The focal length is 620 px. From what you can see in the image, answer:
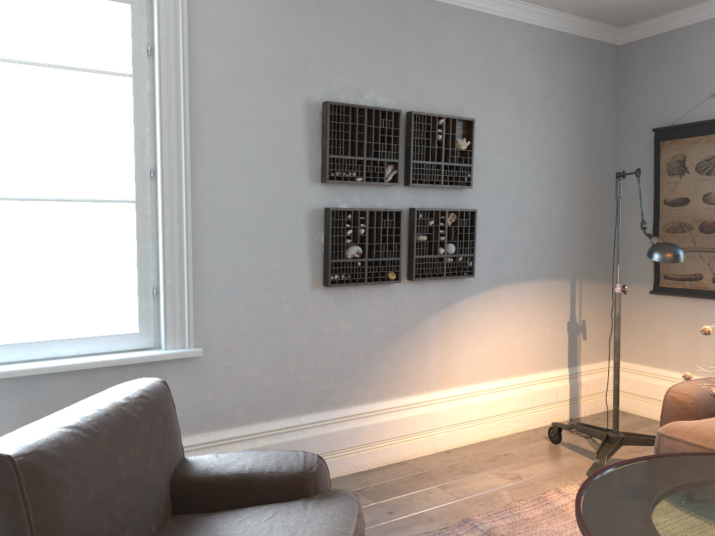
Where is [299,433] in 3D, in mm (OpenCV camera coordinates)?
(-302, 877, 3209)

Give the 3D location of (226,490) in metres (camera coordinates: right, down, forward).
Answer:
(-0.43, 0.75, 2.05)

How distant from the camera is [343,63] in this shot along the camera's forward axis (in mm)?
3289

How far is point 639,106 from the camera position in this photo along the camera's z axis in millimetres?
4361

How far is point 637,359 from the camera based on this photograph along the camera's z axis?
175 inches

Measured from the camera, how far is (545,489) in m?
3.14

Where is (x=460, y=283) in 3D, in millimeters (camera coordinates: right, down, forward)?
(629, 120, 3780)

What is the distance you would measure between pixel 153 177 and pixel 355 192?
1058 mm

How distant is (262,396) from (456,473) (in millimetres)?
1143

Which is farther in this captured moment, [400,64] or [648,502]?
[400,64]

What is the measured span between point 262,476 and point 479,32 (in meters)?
2.93

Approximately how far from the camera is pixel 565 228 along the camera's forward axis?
168 inches

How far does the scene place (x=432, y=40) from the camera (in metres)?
3.59

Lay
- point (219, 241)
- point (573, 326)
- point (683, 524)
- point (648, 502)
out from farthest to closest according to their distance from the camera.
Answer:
point (573, 326)
point (219, 241)
point (648, 502)
point (683, 524)

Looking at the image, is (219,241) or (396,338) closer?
(219,241)

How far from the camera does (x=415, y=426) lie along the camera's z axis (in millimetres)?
3586

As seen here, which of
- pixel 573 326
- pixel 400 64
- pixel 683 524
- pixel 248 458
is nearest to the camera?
pixel 683 524

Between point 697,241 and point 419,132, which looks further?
point 697,241

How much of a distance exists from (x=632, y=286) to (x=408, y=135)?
2.15m

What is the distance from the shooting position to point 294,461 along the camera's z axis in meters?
2.07

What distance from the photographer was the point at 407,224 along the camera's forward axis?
3551mm

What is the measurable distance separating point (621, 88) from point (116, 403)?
4057 mm

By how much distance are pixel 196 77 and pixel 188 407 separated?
5.08ft
